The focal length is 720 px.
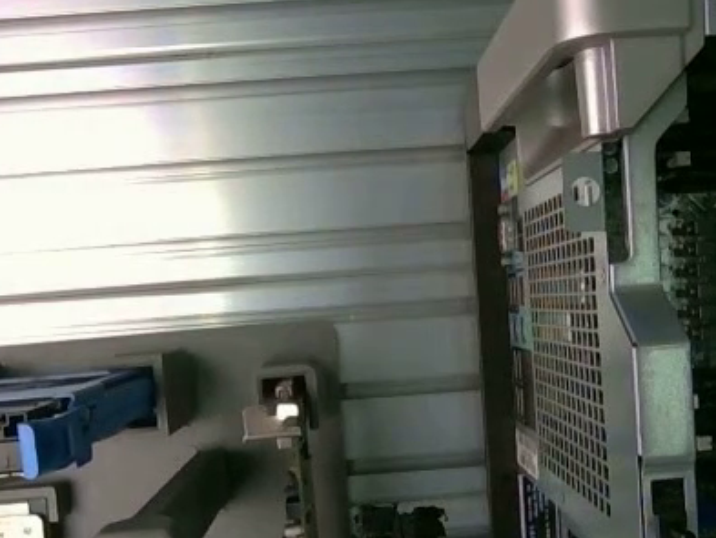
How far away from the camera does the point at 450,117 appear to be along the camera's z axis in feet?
1.233

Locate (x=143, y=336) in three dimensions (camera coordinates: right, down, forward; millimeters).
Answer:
(-111, 35, 369)

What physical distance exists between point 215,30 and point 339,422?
212mm

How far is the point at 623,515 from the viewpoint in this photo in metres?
0.216

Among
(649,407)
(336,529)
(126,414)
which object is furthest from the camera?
(336,529)

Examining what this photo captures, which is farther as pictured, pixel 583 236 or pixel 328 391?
pixel 328 391

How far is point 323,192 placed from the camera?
0.375m

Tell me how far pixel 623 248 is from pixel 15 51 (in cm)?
32.1

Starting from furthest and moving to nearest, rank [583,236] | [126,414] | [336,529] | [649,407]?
[336,529]
[126,414]
[583,236]
[649,407]

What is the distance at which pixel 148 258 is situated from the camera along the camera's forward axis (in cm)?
37.4

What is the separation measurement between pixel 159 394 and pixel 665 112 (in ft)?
0.776

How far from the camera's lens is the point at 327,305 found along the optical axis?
37.3 cm

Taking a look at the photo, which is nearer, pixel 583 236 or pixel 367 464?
pixel 583 236

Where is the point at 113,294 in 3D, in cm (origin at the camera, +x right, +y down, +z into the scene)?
(-12.7, 1.4, 37.3)

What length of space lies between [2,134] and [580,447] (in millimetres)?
321

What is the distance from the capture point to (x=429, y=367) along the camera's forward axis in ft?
1.216

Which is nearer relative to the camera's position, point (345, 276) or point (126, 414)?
point (126, 414)

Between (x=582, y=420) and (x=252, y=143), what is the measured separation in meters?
0.218

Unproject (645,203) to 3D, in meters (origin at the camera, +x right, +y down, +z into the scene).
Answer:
(0.089, -0.020, 0.222)

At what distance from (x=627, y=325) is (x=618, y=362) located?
12mm

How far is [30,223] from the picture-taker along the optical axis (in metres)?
0.375

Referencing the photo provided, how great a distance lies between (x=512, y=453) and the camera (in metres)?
0.353

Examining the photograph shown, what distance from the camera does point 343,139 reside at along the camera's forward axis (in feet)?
1.233
